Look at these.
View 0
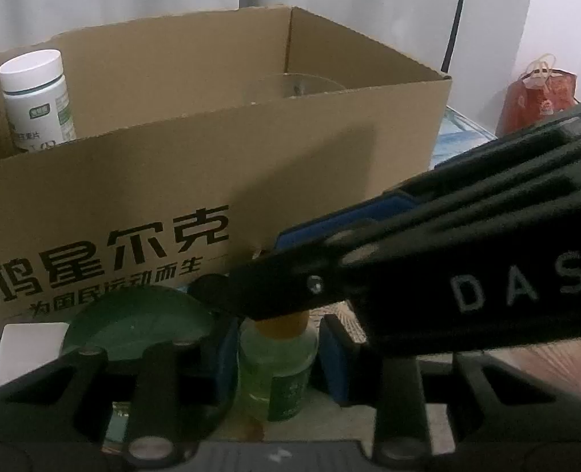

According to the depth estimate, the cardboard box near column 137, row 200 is 19.4 centimeters from the camera.
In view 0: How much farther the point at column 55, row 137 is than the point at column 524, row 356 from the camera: 6.0 centimeters.
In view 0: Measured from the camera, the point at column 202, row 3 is 89.7 centimeters away.
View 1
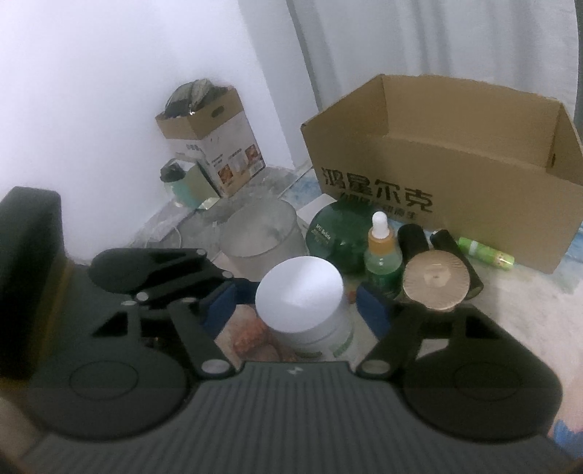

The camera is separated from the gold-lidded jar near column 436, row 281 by 19.1 centimeters.
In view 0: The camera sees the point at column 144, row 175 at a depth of 18.8 centimeters.
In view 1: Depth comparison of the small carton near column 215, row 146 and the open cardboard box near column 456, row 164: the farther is the small carton.
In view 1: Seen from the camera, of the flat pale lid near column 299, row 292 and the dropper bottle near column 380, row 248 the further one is the dropper bottle.
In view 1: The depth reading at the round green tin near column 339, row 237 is 24.9 centimeters.
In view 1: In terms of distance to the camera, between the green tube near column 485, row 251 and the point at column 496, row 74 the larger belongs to the point at column 496, row 74.
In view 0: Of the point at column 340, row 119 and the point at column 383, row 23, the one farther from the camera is the point at column 383, row 23.
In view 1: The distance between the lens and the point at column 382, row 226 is 18.9 centimeters.
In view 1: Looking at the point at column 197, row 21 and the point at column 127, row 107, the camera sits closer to the point at column 197, row 21.
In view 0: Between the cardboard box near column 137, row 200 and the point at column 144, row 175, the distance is 1.4 centimeters.
